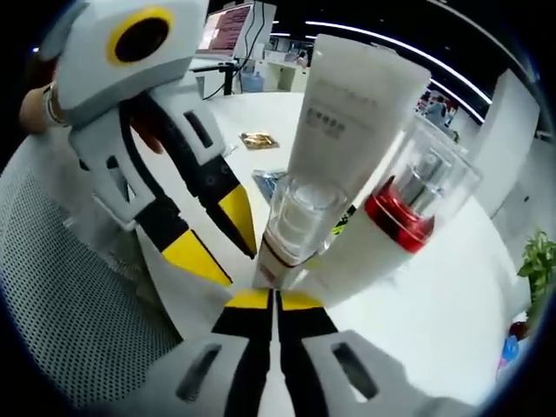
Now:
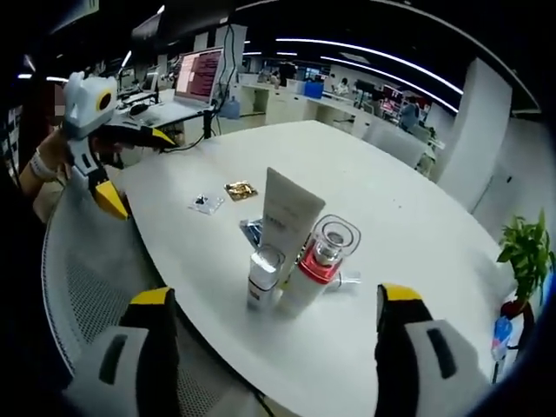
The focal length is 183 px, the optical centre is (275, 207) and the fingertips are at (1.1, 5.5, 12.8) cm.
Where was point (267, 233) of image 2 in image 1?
[303, 146]
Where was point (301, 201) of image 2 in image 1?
[383, 71]
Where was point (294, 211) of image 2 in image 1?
[368, 94]
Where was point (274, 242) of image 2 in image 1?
[315, 163]
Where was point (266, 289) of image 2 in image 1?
[294, 264]
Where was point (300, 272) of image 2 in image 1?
[365, 222]
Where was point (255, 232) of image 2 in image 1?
[272, 186]
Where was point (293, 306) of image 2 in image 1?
[324, 295]
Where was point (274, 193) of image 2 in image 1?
[328, 66]
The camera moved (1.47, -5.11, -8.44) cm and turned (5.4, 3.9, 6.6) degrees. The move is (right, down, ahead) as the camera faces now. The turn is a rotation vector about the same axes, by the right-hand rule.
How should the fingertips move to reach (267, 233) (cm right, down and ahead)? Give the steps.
Same point in image 1: (303, 146)
Lens distortion: small
Without the rotation = (303, 146) rotated by (-5.4, -3.9, -6.6) degrees = (284, 163)
Disparity in y = 163 - 233 = -70 px
Pixels from centre = 163 - 207 = -44 px
Depth = (focal length * move down - pixels from centre * move ahead) / disparity = (183 * (-5.11) - (-44) * (-8.44)) / (-70) = (-935.13 - 371.36) / (-70) = -1306.49 / (-70) = 18.7 cm
Right of the camera = (x - centre x) * depth / focal length = (267 - 275) * 18.7 / 183 = -0.8 cm
Down from the camera = (y - centre y) * depth / focal length = (233 - 207) * 18.7 / 183 = 2.7 cm
From the fingertips = (right, down, depth) - fingertips = (-0.8, 2.7, 18.7) - (1.1, 5.5, 12.8) = (-1.9, -2.8, 5.9) cm
Between the fingers? no
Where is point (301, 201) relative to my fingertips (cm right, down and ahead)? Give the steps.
Same point in image 1: (383, 71)
Lens distortion: too large to triangulate
Depth ~ 14.4 cm
Right of the camera = (x - centre x) * depth / focal length = (301 - 275) * 14.4 / 183 = 2.0 cm
Down from the camera = (y - centre y) * depth / focal length = (201 - 207) * 14.4 / 183 = -0.5 cm
From the fingertips = (right, down, depth) - fingertips = (2.0, -0.5, 14.4) - (1.1, 5.5, 12.8) = (0.9, -6.0, 1.6) cm
Between the fingers? no
